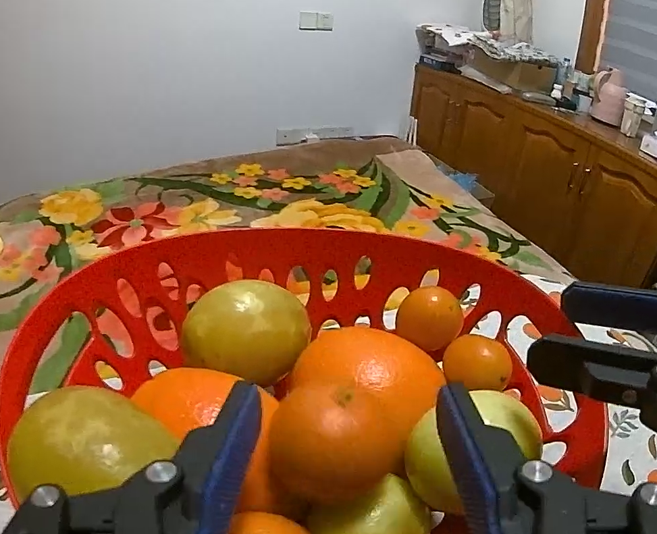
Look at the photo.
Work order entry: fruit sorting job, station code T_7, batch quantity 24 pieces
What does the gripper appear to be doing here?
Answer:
It seems to be reaching for or grasping a piece of fruit.
Can you tell how far pixel (153,397) is from the camera in cm? No need to be exact. Tell me briefly.
Answer:
Looks like 15 centimetres.
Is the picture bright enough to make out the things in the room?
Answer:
Yes, the room is evenly lit and most things are easy to make out.
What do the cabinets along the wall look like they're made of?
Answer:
They look like they're made of brown wood.
Would you say the red perforated basket at (287,248) lies more than 40 centimetres from where the camera is?
Answer:
No
For this image, determine the depth of the orange at (331,440). Use cm. No need to be exact. Tell me briefly.
Answer:
I'd estimate 13 centimetres.
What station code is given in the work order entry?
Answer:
T_7
